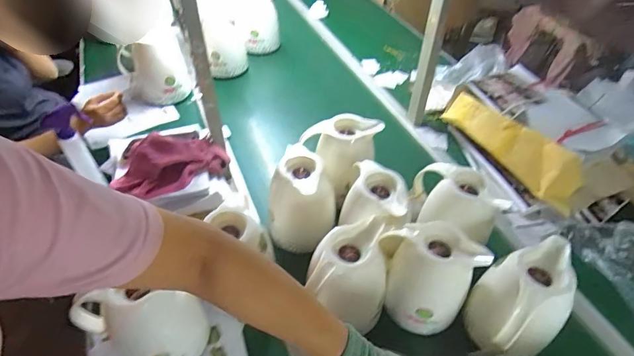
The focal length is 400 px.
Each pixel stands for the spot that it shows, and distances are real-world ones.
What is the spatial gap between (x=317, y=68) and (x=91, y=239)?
1.250 meters

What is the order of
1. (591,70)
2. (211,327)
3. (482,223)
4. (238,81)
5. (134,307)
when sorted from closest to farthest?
(134,307) < (211,327) < (482,223) < (238,81) < (591,70)

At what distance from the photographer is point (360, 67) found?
140.8cm

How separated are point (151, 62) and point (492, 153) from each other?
1011mm

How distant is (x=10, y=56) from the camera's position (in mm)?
1115

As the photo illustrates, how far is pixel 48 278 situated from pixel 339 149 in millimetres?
628

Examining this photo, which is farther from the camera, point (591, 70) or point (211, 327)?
point (591, 70)

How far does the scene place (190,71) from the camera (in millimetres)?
1364

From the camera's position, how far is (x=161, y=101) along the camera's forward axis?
122.8 centimetres

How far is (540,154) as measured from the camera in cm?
87.7

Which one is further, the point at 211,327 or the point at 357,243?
the point at 211,327

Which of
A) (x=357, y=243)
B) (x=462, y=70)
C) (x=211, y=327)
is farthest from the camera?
(x=462, y=70)

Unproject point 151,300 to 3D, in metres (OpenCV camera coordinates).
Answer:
(-0.248, 0.184, 0.594)

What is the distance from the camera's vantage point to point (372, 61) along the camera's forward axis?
1414 millimetres

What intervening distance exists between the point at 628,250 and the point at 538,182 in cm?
21.3

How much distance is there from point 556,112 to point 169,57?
1.245m

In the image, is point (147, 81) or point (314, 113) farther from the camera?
point (314, 113)

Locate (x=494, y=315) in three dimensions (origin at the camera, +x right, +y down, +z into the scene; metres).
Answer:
(0.291, 0.225, 0.647)

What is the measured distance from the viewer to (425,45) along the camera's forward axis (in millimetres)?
1067

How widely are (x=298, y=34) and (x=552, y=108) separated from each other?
1029 millimetres

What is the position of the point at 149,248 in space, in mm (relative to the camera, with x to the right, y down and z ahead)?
(-145, 61, 340)

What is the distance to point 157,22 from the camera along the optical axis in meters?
1.389

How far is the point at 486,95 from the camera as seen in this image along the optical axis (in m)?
1.003
